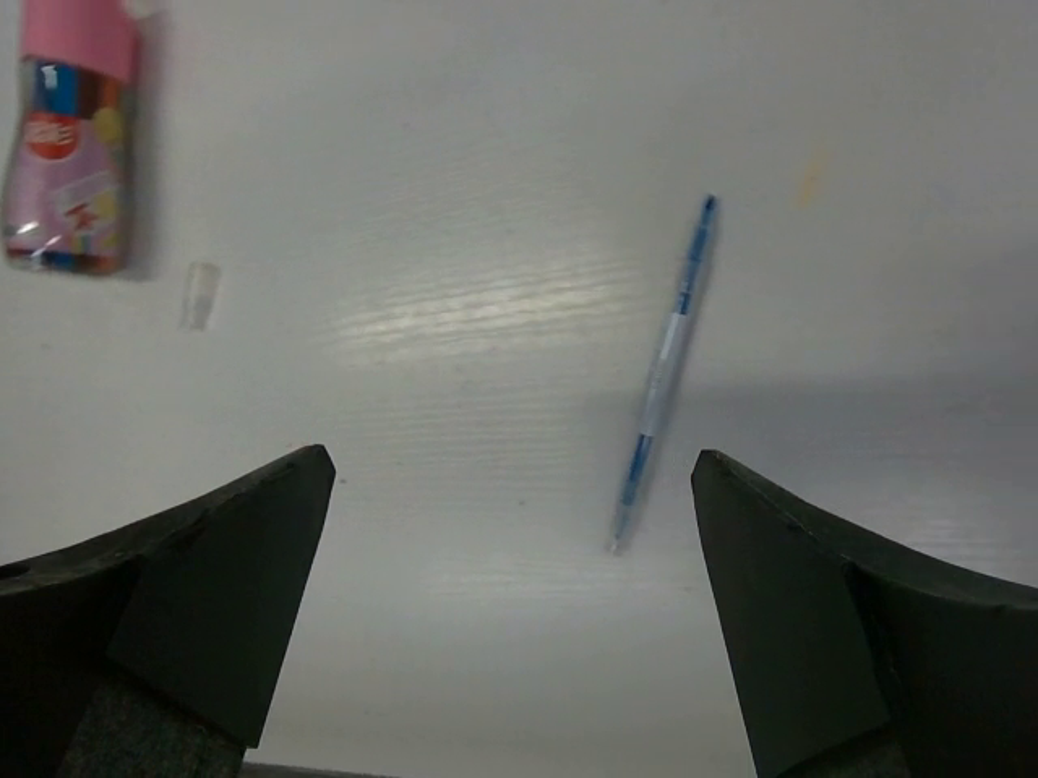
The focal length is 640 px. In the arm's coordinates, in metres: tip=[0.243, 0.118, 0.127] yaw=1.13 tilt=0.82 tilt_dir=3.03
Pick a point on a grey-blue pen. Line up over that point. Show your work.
Grey-blue pen: at (665, 376)
Going straight down, the gripper lands at: (613, 405)
Offset right in the picture ≈ 0.020 m
Offset up in the picture ≈ 0.013 m
Picture right, in the arm's axes = (cos(yaw), sin(yaw)) = (cos(1.13), sin(1.13)) = (0.427, 0.904)
Picture up, in the arm's axes = (-sin(yaw), cos(yaw)) = (-0.904, 0.427)
Move = offset right * picture right + offset up * picture up = 0.020 * (0.427, 0.904) + 0.013 * (-0.904, 0.427) = (-0.003, 0.024) m
Goal = tip + move = (0.243, 0.118) + (-0.003, 0.024) = (0.240, 0.142) m
Distance to move = sqrt((-0.003)^2 + 0.024^2) = 0.024 m
Lined up before the move (within 0.02 m)? 0.024 >= 0.02, so no
